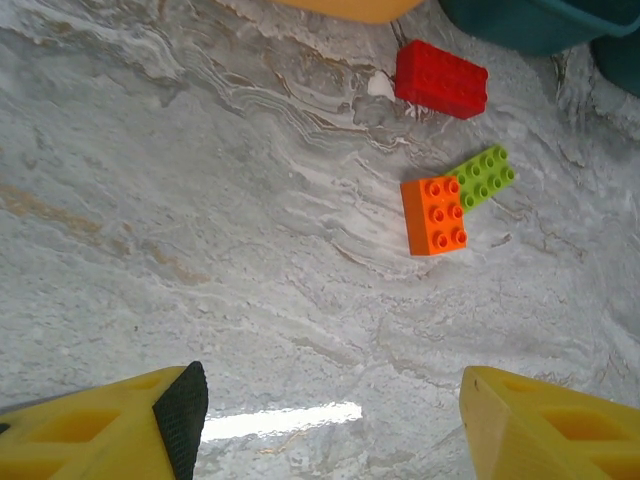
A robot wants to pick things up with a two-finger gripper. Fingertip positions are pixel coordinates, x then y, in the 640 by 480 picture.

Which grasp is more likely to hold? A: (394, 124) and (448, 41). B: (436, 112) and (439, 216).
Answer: A

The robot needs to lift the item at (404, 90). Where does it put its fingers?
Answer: [[426, 126], [436, 43]]

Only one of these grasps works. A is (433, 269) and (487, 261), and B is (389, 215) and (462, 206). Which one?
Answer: B

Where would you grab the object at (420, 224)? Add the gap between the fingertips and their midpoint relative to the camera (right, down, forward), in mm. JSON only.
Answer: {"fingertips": [[384, 227], [467, 202]], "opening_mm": 74, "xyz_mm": [68, -18, 259]}

